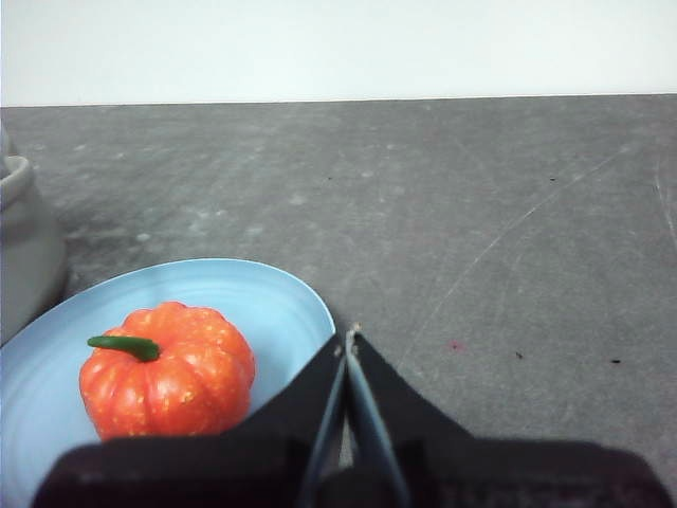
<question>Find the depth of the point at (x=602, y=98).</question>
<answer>65.8 cm or so.</answer>
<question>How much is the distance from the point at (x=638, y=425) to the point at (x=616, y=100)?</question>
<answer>Roughly 55.4 cm.</answer>
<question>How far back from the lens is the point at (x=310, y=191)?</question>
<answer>Roughly 48.6 cm from the viewpoint.</answer>
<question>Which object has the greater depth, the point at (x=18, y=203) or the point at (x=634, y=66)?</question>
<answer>The point at (x=634, y=66) is the farther one.</answer>
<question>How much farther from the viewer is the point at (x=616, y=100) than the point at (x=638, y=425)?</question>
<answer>by 41.4 cm</answer>
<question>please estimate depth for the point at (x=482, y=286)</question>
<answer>I'd estimate 33.8 cm.</answer>
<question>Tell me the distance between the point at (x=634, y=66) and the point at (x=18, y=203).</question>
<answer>Approximately 72.8 cm.</answer>
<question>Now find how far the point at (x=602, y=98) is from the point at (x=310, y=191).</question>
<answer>Straight line: 44.9 cm.</answer>
